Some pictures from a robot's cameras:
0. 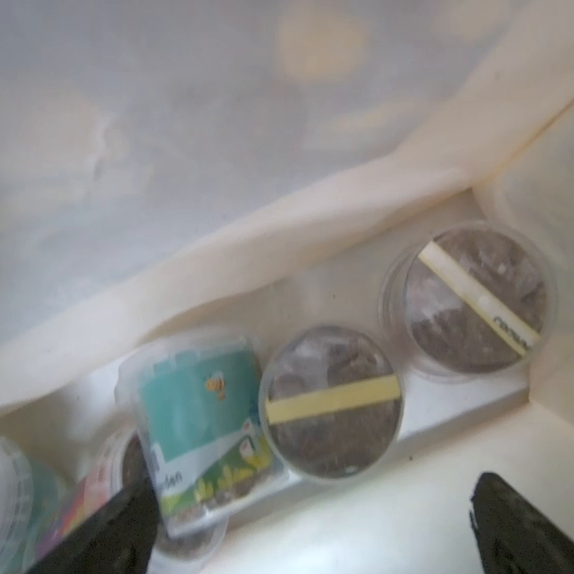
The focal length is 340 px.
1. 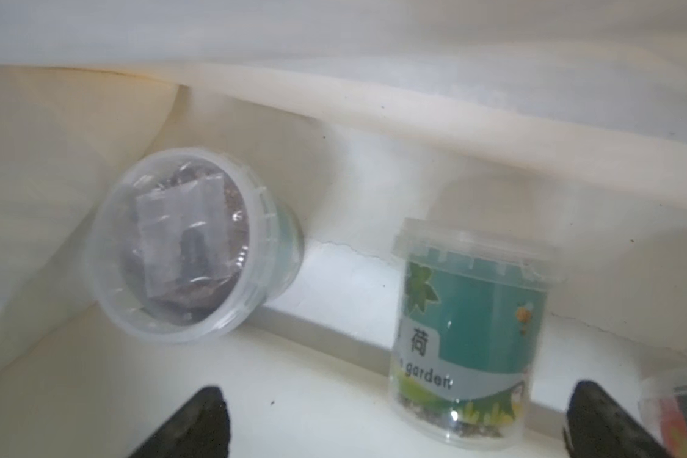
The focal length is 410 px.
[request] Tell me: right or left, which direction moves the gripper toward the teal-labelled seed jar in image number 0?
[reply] Left.
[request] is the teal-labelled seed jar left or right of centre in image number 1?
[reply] Right.
